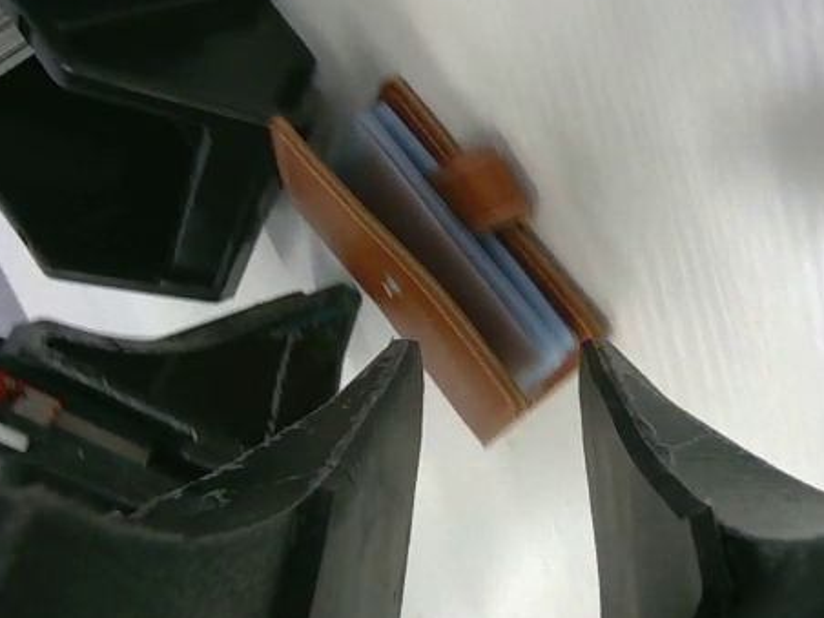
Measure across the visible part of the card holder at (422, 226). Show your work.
Real size ~ 9.7 cm
Opposite edges: (354, 125), (558, 384)
Size in the image = sqrt((558 - 354)**2 + (384 - 125)**2) = 330 px
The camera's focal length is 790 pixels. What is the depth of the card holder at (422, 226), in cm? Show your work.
Distance = focal length * real size / size in the image = 790 * 9.7 / 330 = 23.2 cm
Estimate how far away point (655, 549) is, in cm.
7.3
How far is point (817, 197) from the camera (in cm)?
16.6
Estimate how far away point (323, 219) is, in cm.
24.1
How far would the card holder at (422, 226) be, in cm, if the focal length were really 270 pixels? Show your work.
Distance = focal length * real size / size in the image = 270 * 9.7 / 330 = 7.9 cm
